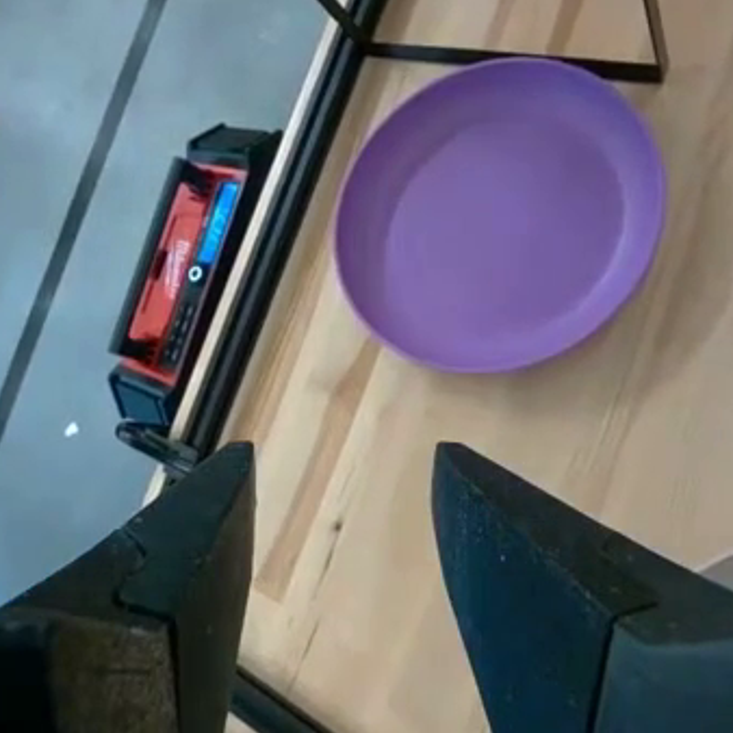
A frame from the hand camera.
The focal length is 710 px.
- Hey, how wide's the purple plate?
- 19.5 cm
